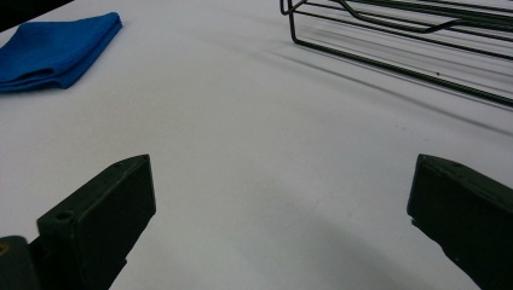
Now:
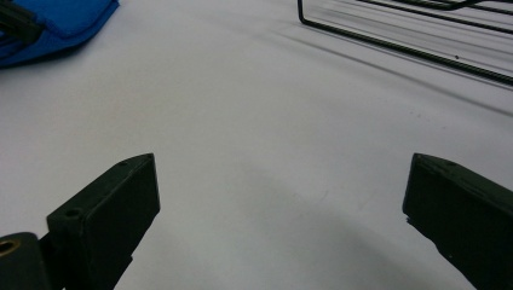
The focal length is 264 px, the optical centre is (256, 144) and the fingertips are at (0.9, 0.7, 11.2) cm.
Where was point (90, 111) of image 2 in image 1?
[93, 128]
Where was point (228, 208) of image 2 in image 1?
[224, 217]
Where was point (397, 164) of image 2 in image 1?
[384, 175]
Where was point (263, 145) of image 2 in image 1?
[258, 157]
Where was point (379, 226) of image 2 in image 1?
[368, 233]
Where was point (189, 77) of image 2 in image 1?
[187, 94]
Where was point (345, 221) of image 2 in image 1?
[335, 229]
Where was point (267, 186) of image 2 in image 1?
[262, 196]
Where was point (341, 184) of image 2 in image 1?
[332, 193]
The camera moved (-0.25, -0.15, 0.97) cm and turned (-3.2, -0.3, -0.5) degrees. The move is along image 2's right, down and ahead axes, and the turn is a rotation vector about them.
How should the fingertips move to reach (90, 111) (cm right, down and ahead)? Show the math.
In image 1: (93, 128)
Lens distortion: small
With the camera's turn undone = (93, 128) rotated by (3.2, 0.3, 0.5) degrees = (94, 112)
Shift in x = 94 - 90 = 4 px, too small to triangulate
Estimated depth ≈ 23.0 cm
Right of the camera = (x - centre x) × depth / focal length = (90 - 256) × 23.0 / 264 = -14.5 cm
Down from the camera = (y - centre y) × depth / focal length = (111 - 144) × 23.0 / 264 = -2.9 cm
Offset = (right, down, depth) - fingertips = (-14.5, -2.9, 23.0) - (0.9, 0.7, 11.2) = (-15.4, -3.6, 11.8) cm
Is that point where the fingertips would close? no
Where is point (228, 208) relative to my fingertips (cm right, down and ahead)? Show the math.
In image 1: (224, 217)
Lens distortion: small
With the camera's turn undone = (224, 217) rotated by (3.2, 0.3, 0.5) degrees = (225, 201)
Shift in y = 201 - 208 = -7 px, too small to triangulate
Estimated depth ≈ 15.1 cm
Right of the camera = (x - centre x) × depth / focal length = (228 - 256) × 15.1 / 264 = -1.6 cm
Down from the camera = (y - centre y) × depth / focal length = (208 - 144) × 15.1 / 264 = 3.7 cm
Offset = (right, down, depth) - fingertips = (-1.6, 3.7, 15.1) - (0.9, 0.7, 11.2) = (-2.5, 3.0, 3.9) cm
Is that point where the fingertips would close? no
